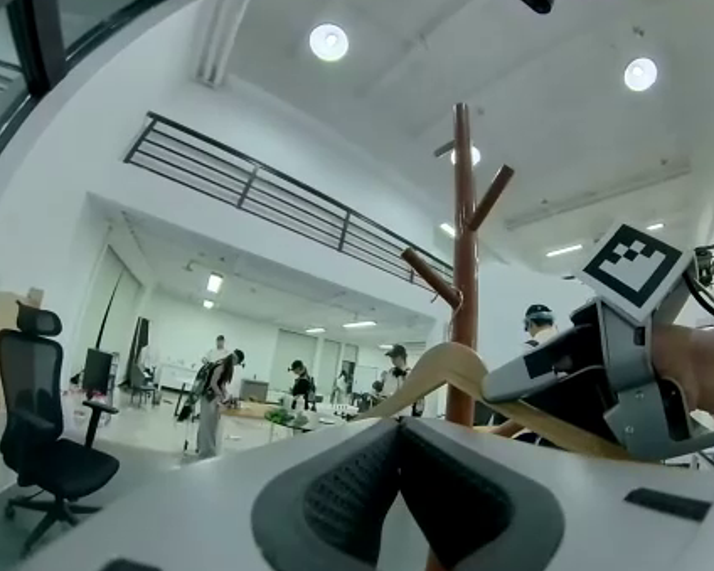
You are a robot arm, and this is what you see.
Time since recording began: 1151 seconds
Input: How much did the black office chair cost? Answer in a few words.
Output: Can't tell from the photo.
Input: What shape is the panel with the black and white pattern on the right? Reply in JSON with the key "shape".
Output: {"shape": "square"}
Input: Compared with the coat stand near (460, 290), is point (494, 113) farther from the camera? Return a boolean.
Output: True
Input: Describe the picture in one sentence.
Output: A gripper's view of a large white room shows a wooden coat stand and a curved wooden hanger up close, with several people, tables and a black office chair in the background.
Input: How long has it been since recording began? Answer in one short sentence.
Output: It has been 1151 seconds since recording began.
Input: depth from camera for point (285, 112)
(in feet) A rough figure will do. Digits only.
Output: 14
